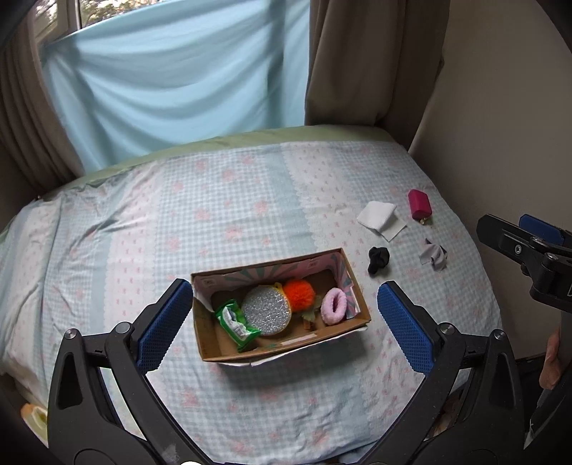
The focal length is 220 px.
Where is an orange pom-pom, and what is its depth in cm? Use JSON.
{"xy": [300, 294], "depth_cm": 45.4}
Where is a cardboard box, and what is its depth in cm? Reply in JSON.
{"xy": [326, 270], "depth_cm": 54.0}
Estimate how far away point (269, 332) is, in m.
0.43
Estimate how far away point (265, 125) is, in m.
1.06
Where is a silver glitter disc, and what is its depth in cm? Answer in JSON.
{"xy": [265, 307], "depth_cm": 45.7}
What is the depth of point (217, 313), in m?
0.45
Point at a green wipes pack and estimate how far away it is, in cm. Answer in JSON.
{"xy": [229, 313], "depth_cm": 42.8}
